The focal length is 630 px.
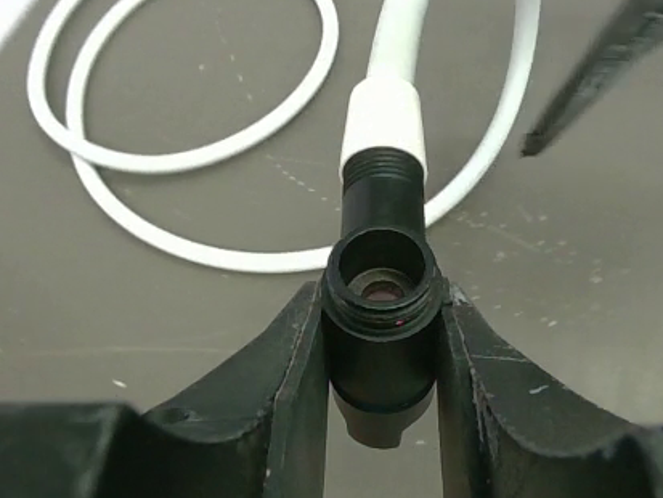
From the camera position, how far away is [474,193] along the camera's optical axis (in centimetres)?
44.4

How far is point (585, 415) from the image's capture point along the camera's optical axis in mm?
74

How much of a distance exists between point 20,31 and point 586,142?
1.814ft

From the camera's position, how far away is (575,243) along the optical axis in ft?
1.35

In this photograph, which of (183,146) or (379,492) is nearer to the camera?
(379,492)

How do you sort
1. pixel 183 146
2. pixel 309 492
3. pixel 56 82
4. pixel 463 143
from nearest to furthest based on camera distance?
pixel 309 492 < pixel 463 143 < pixel 183 146 < pixel 56 82

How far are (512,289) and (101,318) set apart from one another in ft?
0.96

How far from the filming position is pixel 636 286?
38.9 cm

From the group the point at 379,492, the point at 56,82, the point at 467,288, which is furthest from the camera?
the point at 56,82

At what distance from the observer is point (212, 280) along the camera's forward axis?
46.4 cm

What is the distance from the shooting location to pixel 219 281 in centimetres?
46.2

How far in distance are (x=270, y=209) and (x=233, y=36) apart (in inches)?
7.47

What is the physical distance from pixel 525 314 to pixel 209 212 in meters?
0.25

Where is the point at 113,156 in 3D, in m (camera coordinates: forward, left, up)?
(0.514, 0.175, 0.075)

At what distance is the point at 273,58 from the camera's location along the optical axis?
0.54m

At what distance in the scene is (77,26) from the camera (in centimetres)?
61.8

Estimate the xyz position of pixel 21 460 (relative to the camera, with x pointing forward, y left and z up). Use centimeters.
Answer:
(3.6, 1.7, -1.1)

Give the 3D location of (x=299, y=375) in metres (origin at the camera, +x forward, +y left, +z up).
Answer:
(0.093, 0.005, -0.018)

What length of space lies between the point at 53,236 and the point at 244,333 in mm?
190

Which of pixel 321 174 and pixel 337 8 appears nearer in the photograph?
pixel 321 174

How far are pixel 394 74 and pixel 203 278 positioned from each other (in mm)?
318

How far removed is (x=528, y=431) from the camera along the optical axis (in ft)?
0.22
